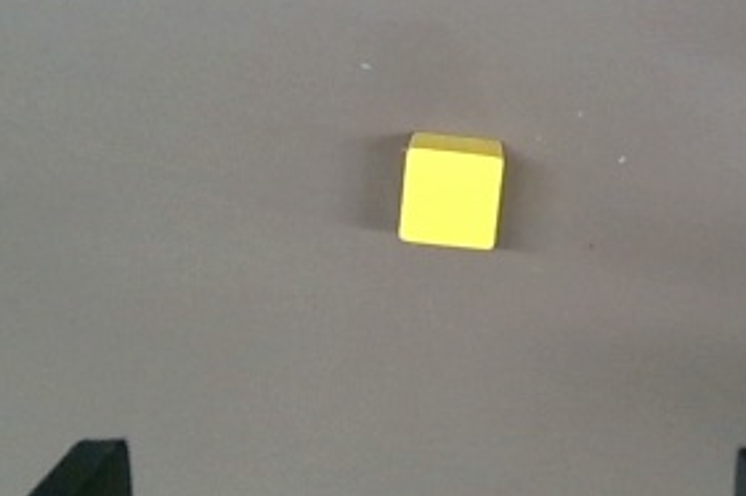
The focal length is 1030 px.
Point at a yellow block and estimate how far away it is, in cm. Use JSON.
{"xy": [455, 173], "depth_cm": 52.6}
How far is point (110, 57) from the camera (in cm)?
56.5
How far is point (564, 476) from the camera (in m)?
0.607
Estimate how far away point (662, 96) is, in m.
0.576
